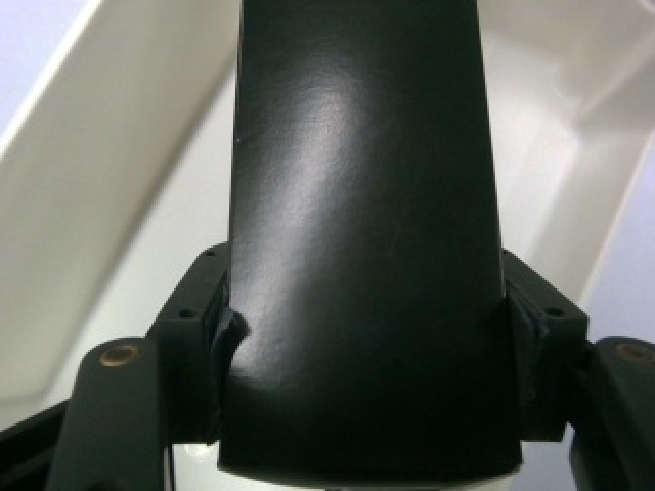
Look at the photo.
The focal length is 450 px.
Comparing the black box at (367, 236) and the white bin at (39, 215), the more distant object is the white bin.
Comparing the spot at (594, 121) with the spot at (244, 361), the object at greater depth is the spot at (594, 121).
The distance from the camera to the spot at (195, 88) comes out to 22 cm.
The spot at (377, 322) appears at a camera distance of 8 cm.
The depth at the spot at (506, 447) is 8 cm.
